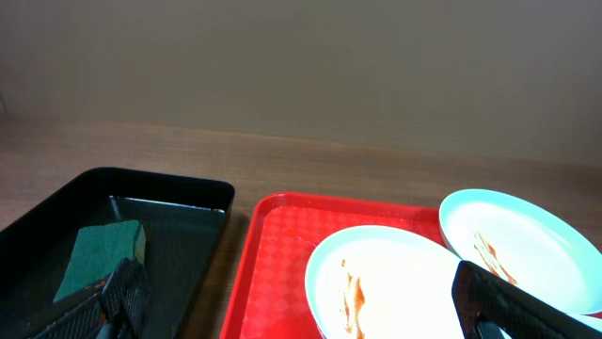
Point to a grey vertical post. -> No grey vertical post in view.
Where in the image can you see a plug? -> No plug in this image.
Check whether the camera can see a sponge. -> Yes.
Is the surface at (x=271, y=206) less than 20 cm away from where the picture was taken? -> No.
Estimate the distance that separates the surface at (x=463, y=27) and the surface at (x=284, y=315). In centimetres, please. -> 54 cm.
